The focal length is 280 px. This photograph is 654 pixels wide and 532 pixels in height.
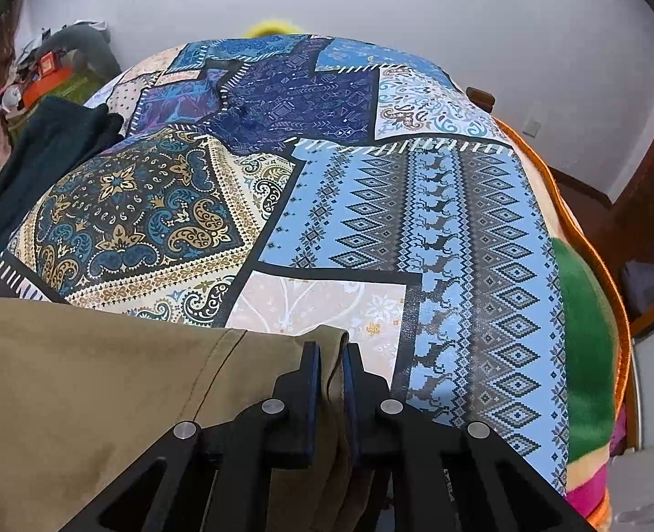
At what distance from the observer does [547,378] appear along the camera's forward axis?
0.093m

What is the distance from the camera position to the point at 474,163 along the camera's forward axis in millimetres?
186

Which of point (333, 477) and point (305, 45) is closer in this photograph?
point (333, 477)

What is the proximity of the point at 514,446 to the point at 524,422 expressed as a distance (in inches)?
0.45

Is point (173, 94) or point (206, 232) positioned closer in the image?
point (206, 232)

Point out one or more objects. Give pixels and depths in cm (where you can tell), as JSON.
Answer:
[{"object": "patchwork bedspread", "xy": [382, 210], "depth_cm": 17.9}, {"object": "pants", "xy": [336, 347]}]

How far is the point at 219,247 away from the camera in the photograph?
0.173m

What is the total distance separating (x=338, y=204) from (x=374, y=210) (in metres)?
0.026

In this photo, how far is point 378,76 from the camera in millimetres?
278

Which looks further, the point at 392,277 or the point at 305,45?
the point at 305,45

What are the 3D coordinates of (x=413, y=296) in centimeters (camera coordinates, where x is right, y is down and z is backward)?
(4.3, 1.5, -13.4)

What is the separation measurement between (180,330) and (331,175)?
16.0 centimetres

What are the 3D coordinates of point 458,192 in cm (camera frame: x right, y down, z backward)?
(8.9, -5.1, -17.3)

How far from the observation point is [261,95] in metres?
0.310

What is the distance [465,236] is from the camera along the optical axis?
0.494 feet

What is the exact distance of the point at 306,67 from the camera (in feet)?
1.037

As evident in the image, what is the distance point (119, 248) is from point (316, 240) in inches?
4.95

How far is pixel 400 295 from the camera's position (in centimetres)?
13.6
